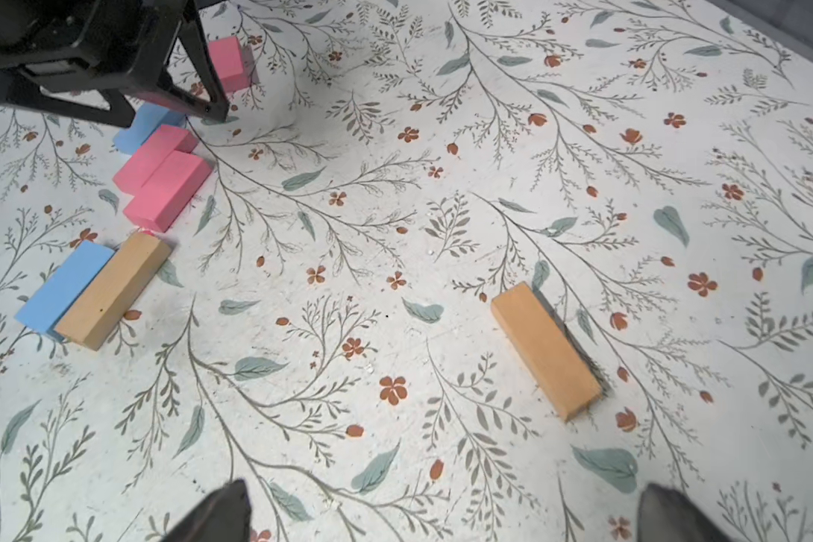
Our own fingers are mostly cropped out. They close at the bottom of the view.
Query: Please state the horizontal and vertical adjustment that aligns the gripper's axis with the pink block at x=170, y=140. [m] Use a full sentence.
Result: Move the gripper 0.225 m to the left and 0.030 m down.
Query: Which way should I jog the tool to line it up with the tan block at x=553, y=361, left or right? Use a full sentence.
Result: In this image, the tan block at x=553, y=361 sits on the gripper's right.
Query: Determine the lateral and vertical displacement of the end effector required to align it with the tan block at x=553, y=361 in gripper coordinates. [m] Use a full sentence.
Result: Move the gripper 0.056 m to the right and 0.097 m down.
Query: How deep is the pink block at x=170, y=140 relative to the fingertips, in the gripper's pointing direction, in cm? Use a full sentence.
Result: Only counting the approach direction, the pink block at x=170, y=140 is forward of the fingertip plane by 32.3 cm.
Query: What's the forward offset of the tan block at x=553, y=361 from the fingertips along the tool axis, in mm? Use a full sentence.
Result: Depth-wise, along the approach, the tan block at x=553, y=361 lies in front of the fingers by 158 mm.
